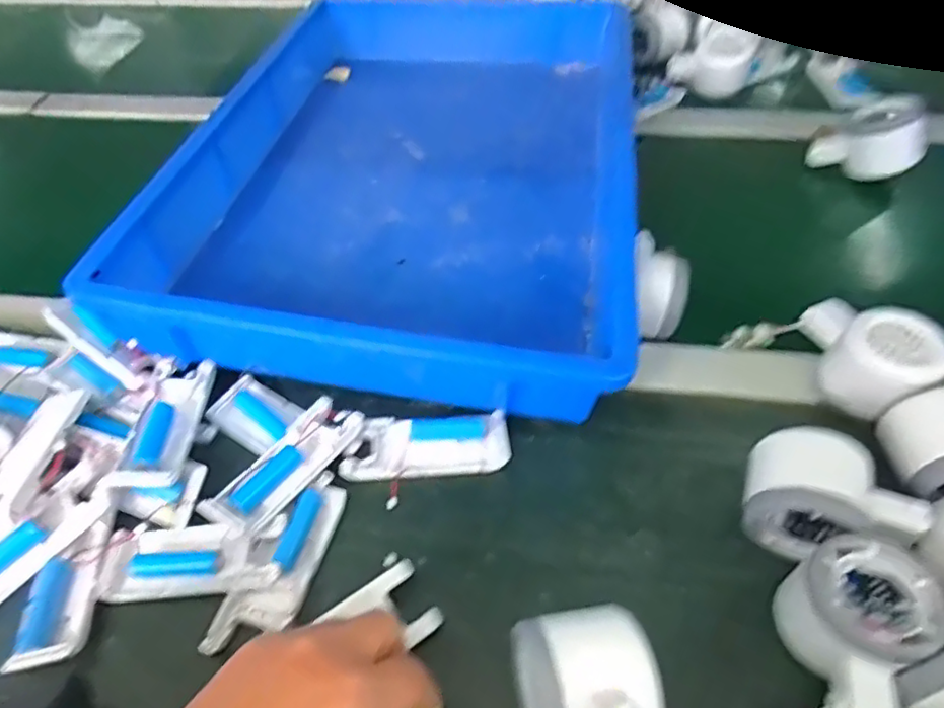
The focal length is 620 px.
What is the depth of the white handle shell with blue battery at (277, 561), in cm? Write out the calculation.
Edge pixels: (319, 479), (228, 645)
True size ~ 10.9 cm
Size in pixels = sqrt((319 - 228)**2 + (645 - 479)**2) = 189 px
Depth = focal length * true size / size in pixels = 620 * 10.9 / 189 = 35.8 cm
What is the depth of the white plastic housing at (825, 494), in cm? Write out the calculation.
Edge pixels: (742, 506), (930, 506)
True size ~ 10.5 cm
Size in pixels = 930 - 742 = 188 px
Depth = focal length * true size / size in pixels = 620 * 10.5 / 188 = 34.6 cm
